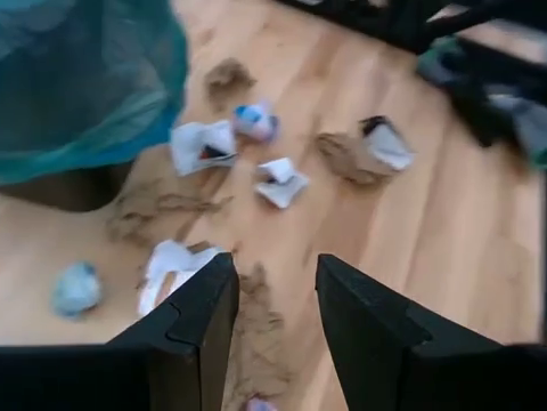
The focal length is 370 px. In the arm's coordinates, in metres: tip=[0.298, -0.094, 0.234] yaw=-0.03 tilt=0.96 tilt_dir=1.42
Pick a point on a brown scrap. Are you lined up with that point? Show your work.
Brown scrap: pixel (229, 79)
Where the gripper would land if it went straight down: (208, 394)
Offset right in the picture ≈ 0.006 m
Offset up in the picture ≈ 0.381 m
Picture right, in the arm's axes = (cos(yaw), sin(yaw)) = (cos(-0.03), sin(-0.03)) = (1.000, -0.030)
Picture up, in the arm's axes = (-sin(yaw), cos(yaw)) = (0.030, 1.000)
Move = offset right × picture right + offset up × picture up = 0.006 × (1.000, -0.030) + 0.381 × (0.030, 1.000) = (0.017, 0.381) m
New position = tip + move = (0.298, -0.094) + (0.017, 0.381) = (0.315, 0.287) m
Distance to move = √(0.017² + 0.381²) = 0.381 m
Lined up (within 0.02 m)? 0.381 ≥ 0.02, so no
